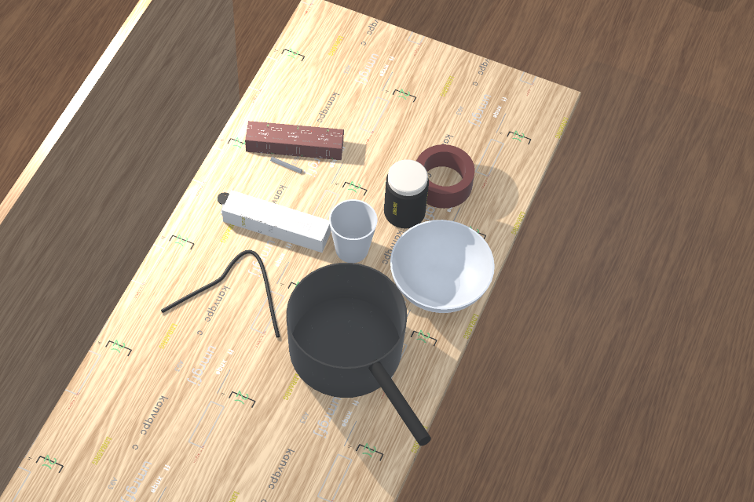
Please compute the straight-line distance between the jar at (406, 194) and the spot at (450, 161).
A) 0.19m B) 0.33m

A

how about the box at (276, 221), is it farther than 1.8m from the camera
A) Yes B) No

A

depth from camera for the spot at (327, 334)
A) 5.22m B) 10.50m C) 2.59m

C

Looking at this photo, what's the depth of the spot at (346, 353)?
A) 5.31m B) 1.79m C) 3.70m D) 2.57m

D

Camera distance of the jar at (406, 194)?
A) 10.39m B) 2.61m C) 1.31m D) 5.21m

B

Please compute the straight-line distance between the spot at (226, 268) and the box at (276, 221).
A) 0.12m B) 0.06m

A

